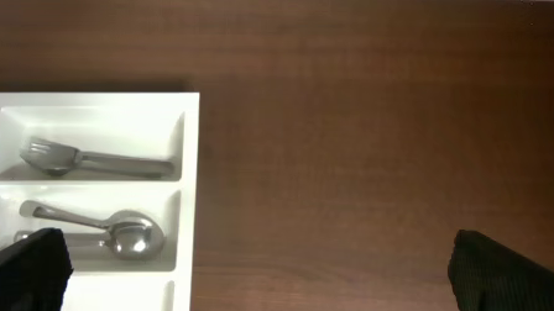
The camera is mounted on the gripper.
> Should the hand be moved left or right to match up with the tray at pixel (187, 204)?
left
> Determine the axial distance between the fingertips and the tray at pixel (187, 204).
12 inches
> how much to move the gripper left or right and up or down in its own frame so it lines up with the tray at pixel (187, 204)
left 3 inches, then down 9 inches
